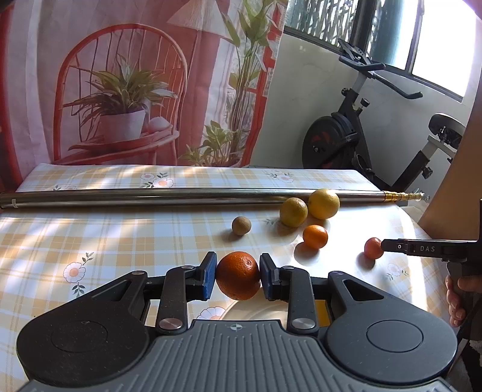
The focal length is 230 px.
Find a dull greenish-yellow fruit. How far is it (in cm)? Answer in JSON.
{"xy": [241, 225], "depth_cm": 31.5}
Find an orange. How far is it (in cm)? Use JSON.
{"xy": [236, 271], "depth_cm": 13.0}
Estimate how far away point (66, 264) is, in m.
0.212
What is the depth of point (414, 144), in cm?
93.7
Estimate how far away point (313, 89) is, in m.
1.361
